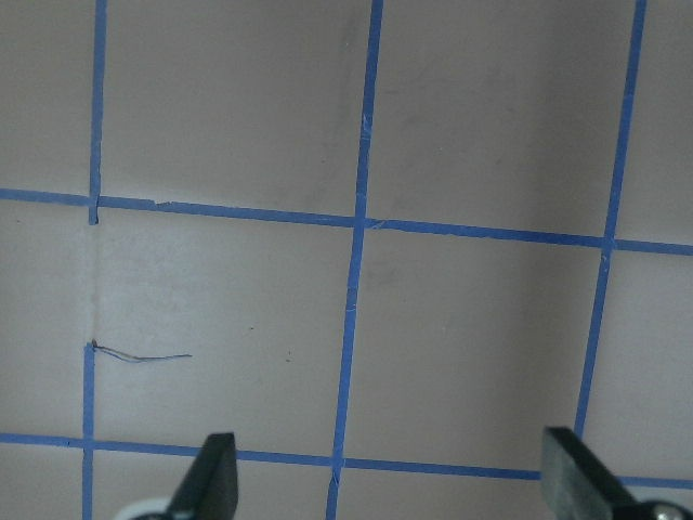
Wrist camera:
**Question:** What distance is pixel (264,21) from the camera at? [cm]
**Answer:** Depth: 44.8 centimetres.

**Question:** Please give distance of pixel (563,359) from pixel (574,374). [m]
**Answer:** Estimated: 0.019 metres.

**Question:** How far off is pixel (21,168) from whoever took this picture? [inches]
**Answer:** Depth: 18.1 inches.

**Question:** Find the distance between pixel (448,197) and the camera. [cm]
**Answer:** Pixel (448,197) sits about 47.1 centimetres away.

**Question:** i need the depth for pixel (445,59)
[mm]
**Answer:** It's about 454 millimetres away.

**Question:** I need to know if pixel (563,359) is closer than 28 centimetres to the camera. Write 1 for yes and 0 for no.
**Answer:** 0

